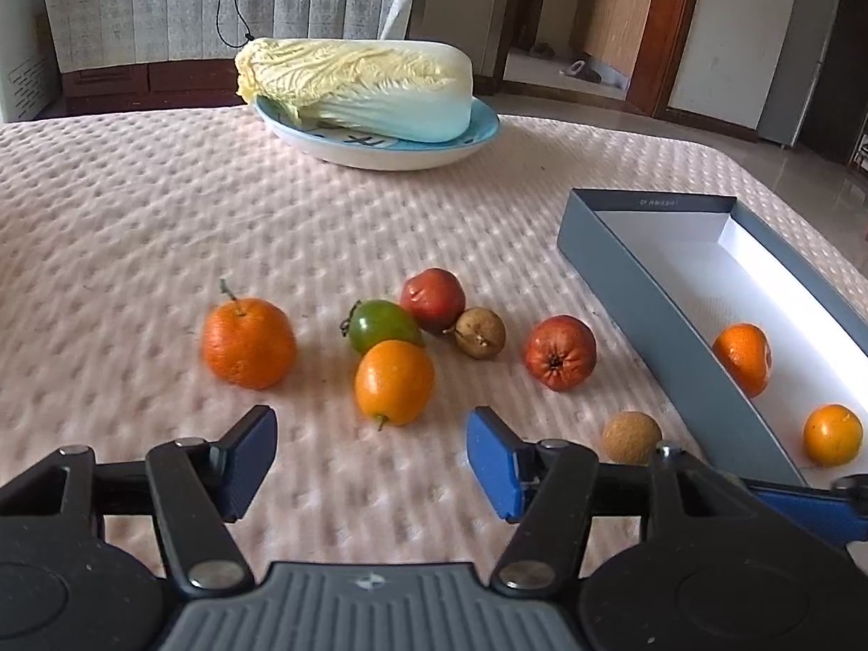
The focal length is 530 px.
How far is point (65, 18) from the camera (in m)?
1.323
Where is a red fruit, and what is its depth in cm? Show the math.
Position in the image: (560, 353)
Edges: (540, 382), (582, 322)
Apparent size = sqrt((582 - 540)**2 + (382 - 322)**2) = 73 px
Real size ~ 3.3 cm
Distance from the camera = focal length * real size / apparent size = 530 * 3.3 / 73 = 24.0 cm
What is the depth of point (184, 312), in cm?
24.7
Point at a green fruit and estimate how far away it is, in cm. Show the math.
Position in the image: (372, 321)
Edges: (341, 330), (414, 320)
Apparent size = sqrt((414 - 341)**2 + (330 - 320)**2) = 74 px
Real size ~ 3.2 cm
Distance from the camera = focal length * real size / apparent size = 530 * 3.2 / 74 = 22.9 cm
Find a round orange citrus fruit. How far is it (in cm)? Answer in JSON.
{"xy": [740, 347], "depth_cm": 21.3}
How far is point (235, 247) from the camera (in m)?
0.293
